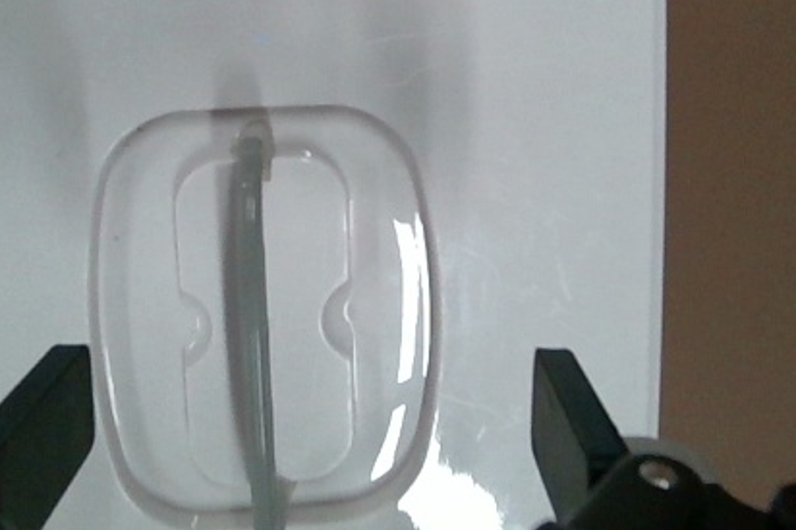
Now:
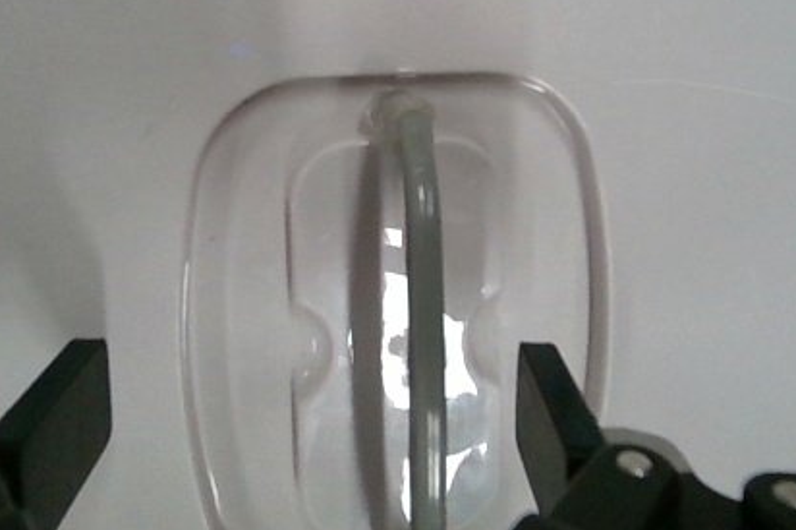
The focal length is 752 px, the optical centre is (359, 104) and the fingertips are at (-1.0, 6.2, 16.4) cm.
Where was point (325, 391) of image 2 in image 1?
[207, 361]
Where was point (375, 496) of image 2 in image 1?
[249, 447]
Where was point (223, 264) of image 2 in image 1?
[124, 258]
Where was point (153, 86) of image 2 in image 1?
[64, 118]
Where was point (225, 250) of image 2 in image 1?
[126, 247]
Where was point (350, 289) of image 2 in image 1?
[224, 278]
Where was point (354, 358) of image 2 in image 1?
[228, 334]
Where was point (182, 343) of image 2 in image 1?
[93, 320]
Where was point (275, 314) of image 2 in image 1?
[167, 298]
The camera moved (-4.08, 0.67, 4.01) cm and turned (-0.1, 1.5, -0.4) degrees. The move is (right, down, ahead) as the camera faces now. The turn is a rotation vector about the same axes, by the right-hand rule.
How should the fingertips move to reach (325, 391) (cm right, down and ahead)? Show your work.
Same point in image 1: (207, 361)
Lens distortion: small
Without the rotation = (207, 361) rotated by (0.1, -1.5, 0.4) degrees = (185, 360)
Shift in x = 185 - 325 = -140 px
Pixels from centre = 185 - 359 = -174 px
Depth = (focal length * move right - pixels from centre * move ahead) / shift = (752 * (-4.08) - (-174) * 4.01) / (-140) = (-3068.16 - (-697.74)) / (-140) = -2370.42 / (-140) = 16.9 cm
Right of the camera = (x - centre x) * depth / focal length = (325 - 359) * 16.9 / 752 = -0.8 cm
Down from the camera = (y - centre y) * depth / focal length = (391 - 104) * 16.9 / 752 = 6.4 cm
Offset = (right, down, depth) - fingertips = (-0.8, 6.4, 16.9) - (-1.0, 6.2, 16.4) = (0.2, 0.2, 0.5) cm
Between the fingers? yes
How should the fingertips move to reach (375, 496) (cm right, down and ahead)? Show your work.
Same point in image 1: (249, 447)
Lens distortion: small
Without the rotation = (249, 447) rotated by (0.1, -1.5, 0.4) degrees = (227, 446)
Shift in x = 227 - 375 = -148 px
Pixels from centre = 227 - 359 = -132 px
Depth = (focal length * move right - pixels from centre * move ahead) / shift = (752 * (-4.08) - (-132) * 4.01) / (-148) = (-3068.16 - (-529.32)) / (-148) = -2538.84 / (-148) = 17.2 cm
Right of the camera = (x - centre x) * depth / focal length = (375 - 359) * 17.2 / 752 = 0.4 cm
Down from the camera = (y - centre y) * depth / focal length = (496 - 104) * 17.2 / 752 = 9.0 cm
Offset = (right, down, depth) - fingertips = (0.4, 9.0, 17.2) - (-1.0, 6.2, 16.4) = (1.4, 2.8, 0.8) cm
Between the fingers? no
